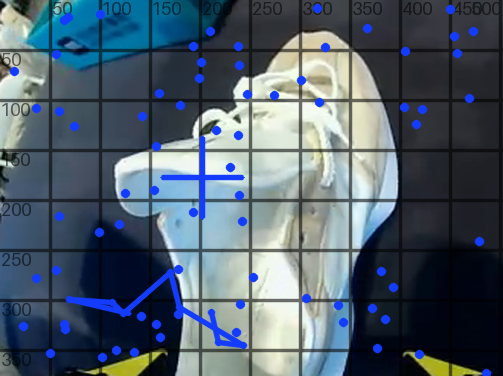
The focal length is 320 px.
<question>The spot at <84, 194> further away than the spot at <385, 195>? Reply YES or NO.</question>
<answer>YES.</answer>
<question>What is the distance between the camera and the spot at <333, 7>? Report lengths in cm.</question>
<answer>~29.5 cm.</answer>
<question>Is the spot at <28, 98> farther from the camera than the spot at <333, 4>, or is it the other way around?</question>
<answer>The spot at <28, 98>.</answer>
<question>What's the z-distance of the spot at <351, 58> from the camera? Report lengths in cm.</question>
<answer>~21.0 cm.</answer>
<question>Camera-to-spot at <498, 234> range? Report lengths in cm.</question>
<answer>~17.5 cm.</answer>
